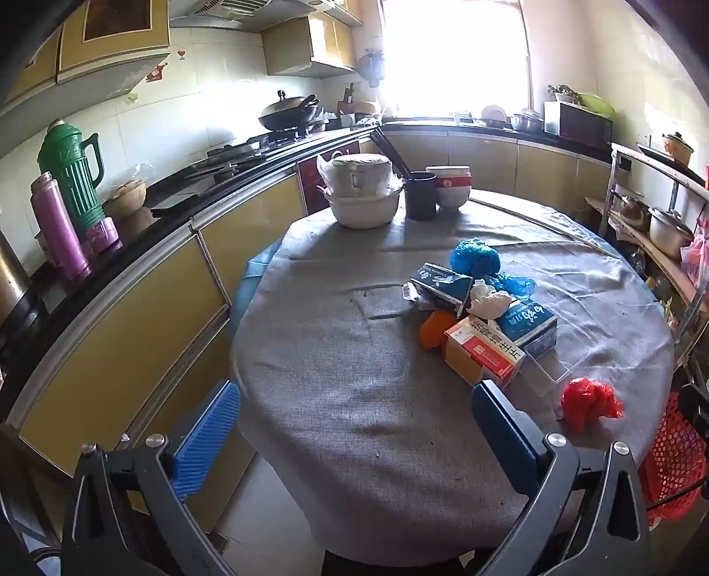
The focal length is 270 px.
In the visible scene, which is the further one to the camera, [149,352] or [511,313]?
[149,352]

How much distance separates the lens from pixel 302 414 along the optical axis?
0.268 metres

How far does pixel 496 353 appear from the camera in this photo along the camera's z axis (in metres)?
0.243

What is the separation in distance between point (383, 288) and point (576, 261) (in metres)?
0.423

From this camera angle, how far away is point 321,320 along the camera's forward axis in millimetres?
381

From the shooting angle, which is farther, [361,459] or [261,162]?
[261,162]

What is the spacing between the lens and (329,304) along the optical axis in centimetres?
40.7

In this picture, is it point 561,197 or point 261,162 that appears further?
point 561,197

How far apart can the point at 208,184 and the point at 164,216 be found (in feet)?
0.578

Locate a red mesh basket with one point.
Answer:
[673, 465]

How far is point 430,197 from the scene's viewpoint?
1.901ft

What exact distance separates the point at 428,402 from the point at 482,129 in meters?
1.621

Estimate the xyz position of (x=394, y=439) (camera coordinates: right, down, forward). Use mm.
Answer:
(39, 130, 237)

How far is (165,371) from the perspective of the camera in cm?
43.9

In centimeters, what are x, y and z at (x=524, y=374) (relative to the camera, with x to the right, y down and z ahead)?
(20.0, 8.2, 26.6)

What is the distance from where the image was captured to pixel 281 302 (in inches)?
16.52

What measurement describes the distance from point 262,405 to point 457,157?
1.639m

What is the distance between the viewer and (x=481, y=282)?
287 millimetres
